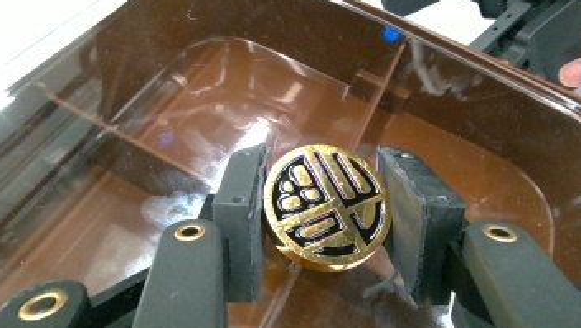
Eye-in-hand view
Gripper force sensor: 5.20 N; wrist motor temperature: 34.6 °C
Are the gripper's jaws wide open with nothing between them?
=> No, they have a round object between them.
Which of point (111, 94) and the gold knob seen at (327, 218) is at the greater distance from the camera?
=> Point (111, 94)
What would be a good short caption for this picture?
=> Gripper holding a gold-and-black disc
Along the viewing direction, how far away is point (398, 294)?
=> Approximately 17.2 cm
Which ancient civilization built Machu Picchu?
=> The Inca built Machu Picchu in the 15th century.
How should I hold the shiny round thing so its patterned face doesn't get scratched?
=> Grip it gently by its edge and keep hard things off the patterned face.
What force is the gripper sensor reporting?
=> The gripper force sensor reports 5.20 N.
